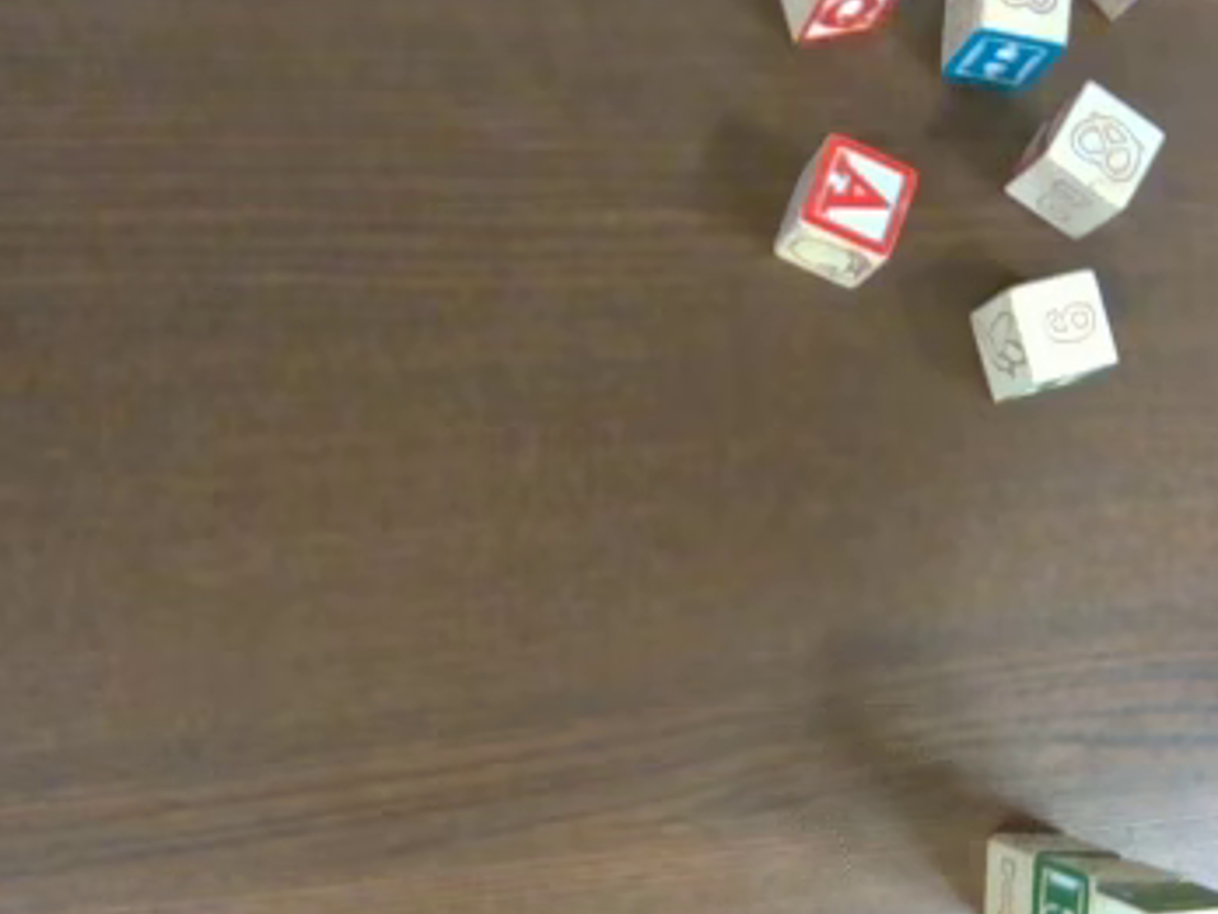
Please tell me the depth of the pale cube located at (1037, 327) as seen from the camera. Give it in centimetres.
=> 34.7 cm.
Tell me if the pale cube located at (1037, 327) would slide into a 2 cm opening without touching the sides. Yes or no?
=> No.
